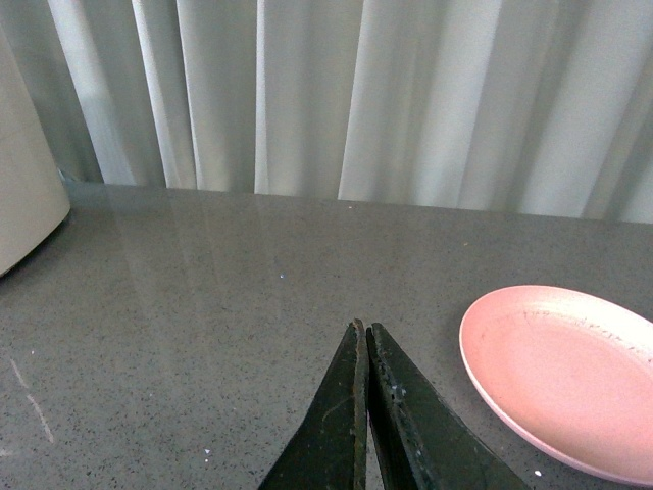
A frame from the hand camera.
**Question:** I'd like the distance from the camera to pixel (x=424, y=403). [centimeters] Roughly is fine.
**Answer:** Looks like 7 centimeters.

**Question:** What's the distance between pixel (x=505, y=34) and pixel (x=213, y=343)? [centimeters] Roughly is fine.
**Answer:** Roughly 54 centimeters in a straight line.

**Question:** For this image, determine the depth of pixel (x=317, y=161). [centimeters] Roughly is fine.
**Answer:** The depth is 71 centimeters.

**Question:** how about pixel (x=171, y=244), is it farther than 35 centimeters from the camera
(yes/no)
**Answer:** yes

